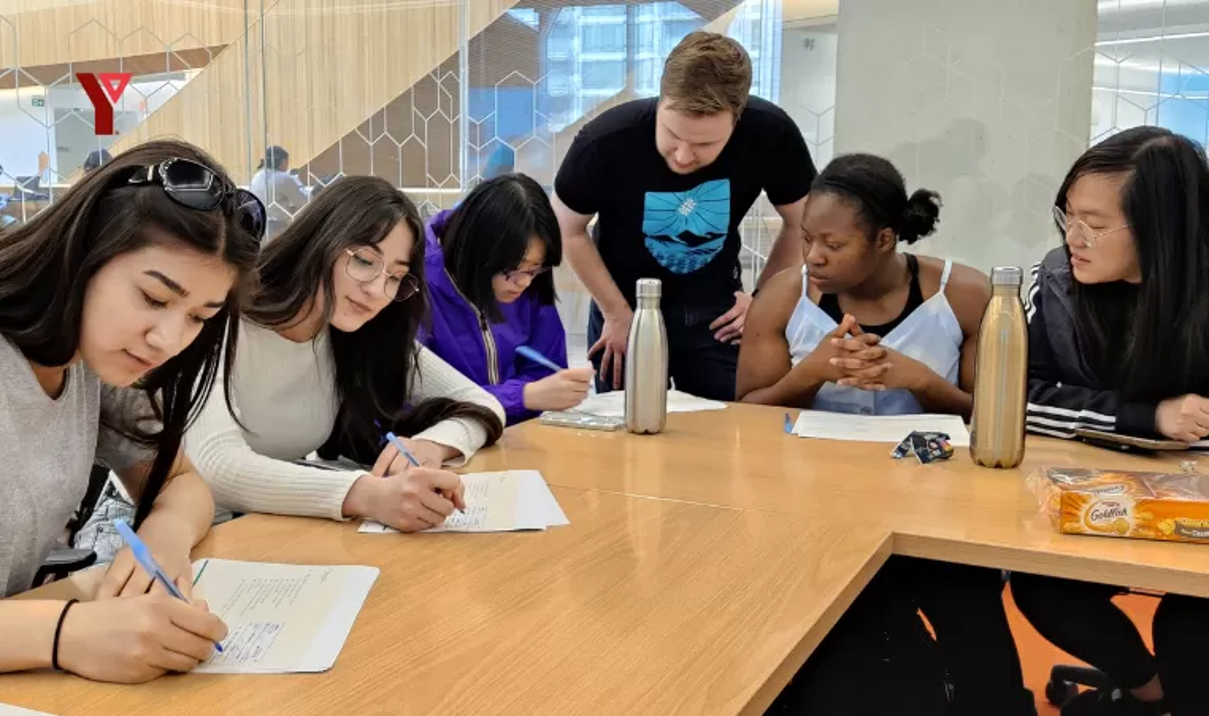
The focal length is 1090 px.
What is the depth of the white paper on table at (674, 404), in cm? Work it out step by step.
Edge pixels: (577, 407), (727, 404)
Physical size ~ 31.4 cm
Size in the image = sqrt((727 - 577)**2 + (407 - 404)**2) = 150 px
Distance from the camera = focal length * physical size / size in the image = 1090 * 31.4 / 150 = 228.2 cm
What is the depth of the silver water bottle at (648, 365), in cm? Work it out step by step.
Edge pixels: (647, 278), (646, 433)
Physical size ~ 27.9 cm
Size in the image = sqrt((647 - 646)**2 + (433 - 278)**2) = 155 px
Distance from the camera = focal length * physical size / size in the image = 1090 * 27.9 / 155 = 196.2 cm
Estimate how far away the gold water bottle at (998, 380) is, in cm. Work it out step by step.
Edge pixels: (1006, 266), (996, 468)
Physical size ~ 31.5 cm
Size in the image = sqrt((1006 - 996)**2 + (468 - 266)**2) = 202 px
Distance from the camera = focal length * physical size / size in the image = 1090 * 31.5 / 202 = 170.0 cm
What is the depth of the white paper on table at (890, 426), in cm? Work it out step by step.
Edge pixels: (794, 421), (969, 431)
Physical size ~ 32.2 cm
Size in the image = sqrt((969 - 794)**2 + (431 - 421)**2) = 175 px
Distance from the camera = focal length * physical size / size in the image = 1090 * 32.2 / 175 = 200.6 cm
